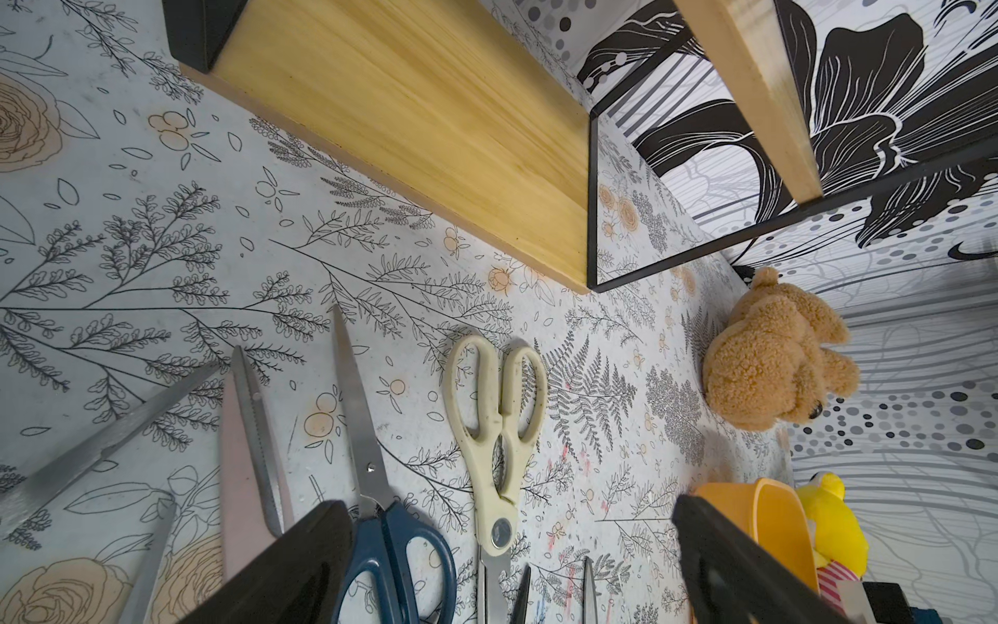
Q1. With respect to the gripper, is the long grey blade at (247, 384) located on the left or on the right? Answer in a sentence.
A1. In this image, the long grey blade at (247, 384) sits on the gripper's left.

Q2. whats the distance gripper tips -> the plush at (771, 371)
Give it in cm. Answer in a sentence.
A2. The distance separating the plush at (771, 371) from the fingertips is 40.4 cm.

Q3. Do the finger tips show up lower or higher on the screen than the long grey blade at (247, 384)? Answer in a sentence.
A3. The finger tips are lower in the picture.

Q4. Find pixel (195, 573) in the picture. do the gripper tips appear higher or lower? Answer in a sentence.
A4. In the picture, the gripper tips appear higher than pixel (195, 573).

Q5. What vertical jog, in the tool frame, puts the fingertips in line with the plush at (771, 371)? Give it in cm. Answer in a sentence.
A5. In the tool frame, the vertical correction needed to align with the plush at (771, 371) is 13.5 cm down.

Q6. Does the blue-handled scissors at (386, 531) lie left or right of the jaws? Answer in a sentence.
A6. From the hand's current position, the blue-handled scissors at (386, 531) are to the left.

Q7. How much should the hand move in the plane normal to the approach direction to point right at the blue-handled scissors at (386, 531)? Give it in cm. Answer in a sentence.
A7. Aligning the claw with the blue-handled scissors at (386, 531) in the gripper's own frame takes 5.7 cm left and 7.7 cm down.

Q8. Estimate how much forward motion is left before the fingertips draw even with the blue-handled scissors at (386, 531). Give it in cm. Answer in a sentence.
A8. The approach depth from the fingertips to the blue-handled scissors at (386, 531) is about 4.5 cm.

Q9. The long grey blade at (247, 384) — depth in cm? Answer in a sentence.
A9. Measured from the camera, the long grey blade at (247, 384) is 15.0 cm away.

